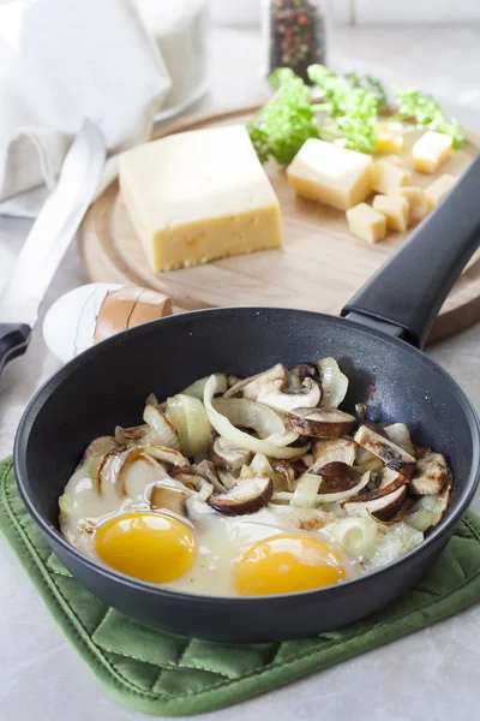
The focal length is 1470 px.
**camera to the sliced mushroom at <319, 422> distance pls**
696 mm

**camera to the cracked eggshell at <99, 316> distance pls**
785 mm

**camera to the sliced onion at <244, 436> distance pls**
695 mm

**Before I go further, how long is the sliced mushroom at <319, 422>?**
33 mm

**Distance between the sliced onion at <244, 436> and the cracked eggshell at <99, 316> please**
133 mm

**real length of the sliced onion at <244, 436>?**
51 mm

**How long is the cracked eggshell at <99, 316>?**
68 mm

